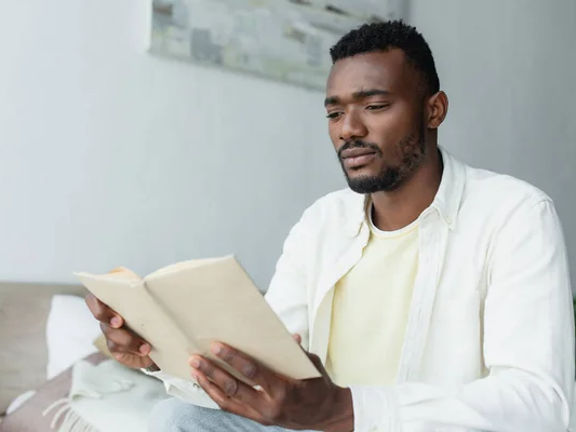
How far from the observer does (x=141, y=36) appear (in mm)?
1910

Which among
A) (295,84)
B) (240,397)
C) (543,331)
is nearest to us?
(240,397)

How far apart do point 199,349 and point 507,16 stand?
110 inches

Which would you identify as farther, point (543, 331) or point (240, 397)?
point (543, 331)

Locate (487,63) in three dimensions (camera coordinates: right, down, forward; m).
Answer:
(0.92, -0.70, 2.98)

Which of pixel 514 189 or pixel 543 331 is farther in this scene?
pixel 514 189

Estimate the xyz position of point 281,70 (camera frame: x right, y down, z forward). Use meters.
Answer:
(-0.02, -0.48, 2.17)

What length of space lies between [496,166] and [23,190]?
2136 millimetres

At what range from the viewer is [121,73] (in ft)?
6.16

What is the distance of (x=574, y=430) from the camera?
57.8 inches

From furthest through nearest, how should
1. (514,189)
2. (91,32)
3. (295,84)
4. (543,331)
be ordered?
(295,84) → (91,32) → (514,189) → (543,331)

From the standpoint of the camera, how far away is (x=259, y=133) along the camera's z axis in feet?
7.07

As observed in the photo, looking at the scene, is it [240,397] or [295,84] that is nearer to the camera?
[240,397]

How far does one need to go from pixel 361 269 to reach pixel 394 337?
147 millimetres

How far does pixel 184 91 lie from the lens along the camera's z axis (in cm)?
199

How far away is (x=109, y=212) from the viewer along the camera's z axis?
185cm

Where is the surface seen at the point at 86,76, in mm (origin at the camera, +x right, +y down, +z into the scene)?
(-563, -392, 1818)

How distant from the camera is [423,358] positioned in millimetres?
1111

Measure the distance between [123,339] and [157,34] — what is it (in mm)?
1234

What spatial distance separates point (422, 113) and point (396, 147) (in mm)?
92

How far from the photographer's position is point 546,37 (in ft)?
10.9

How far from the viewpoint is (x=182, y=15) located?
6.32ft

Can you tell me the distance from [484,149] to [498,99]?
0.89 ft
